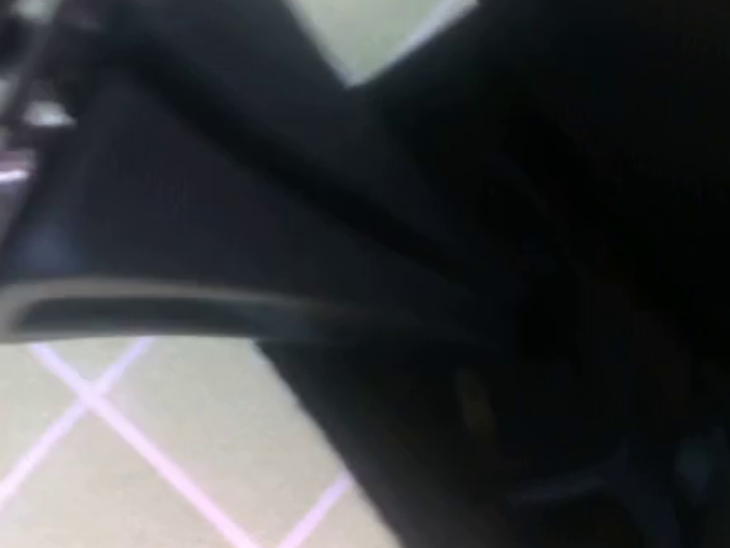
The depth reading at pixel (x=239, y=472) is 19.6 centimeters.
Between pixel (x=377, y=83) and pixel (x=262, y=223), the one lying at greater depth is pixel (x=377, y=83).
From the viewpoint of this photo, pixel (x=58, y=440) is 20.2 centimeters away.
